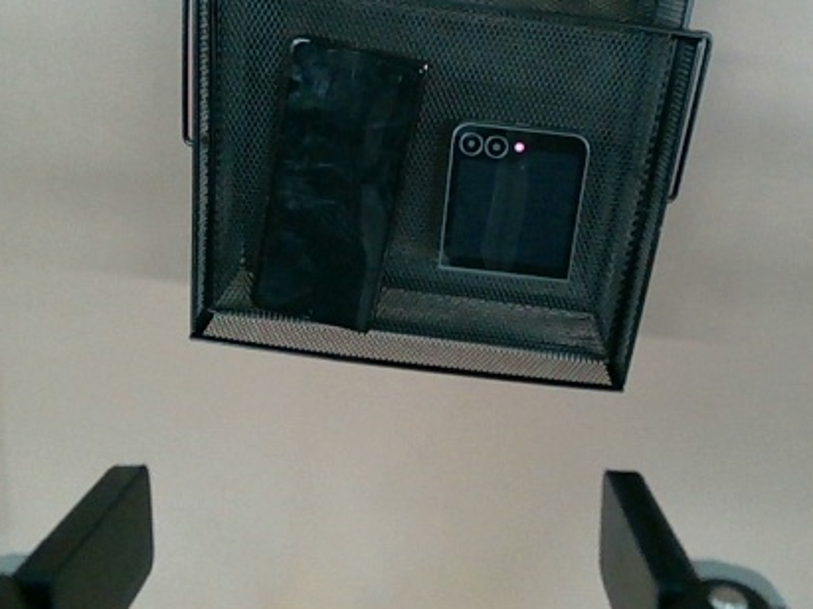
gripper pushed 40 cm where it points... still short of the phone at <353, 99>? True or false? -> false
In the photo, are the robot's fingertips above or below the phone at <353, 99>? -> below
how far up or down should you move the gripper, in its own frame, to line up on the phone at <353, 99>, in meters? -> up: 0.090 m
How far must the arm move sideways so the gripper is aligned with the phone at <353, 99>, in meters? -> left: 0.029 m
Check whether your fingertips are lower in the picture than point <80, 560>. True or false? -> false
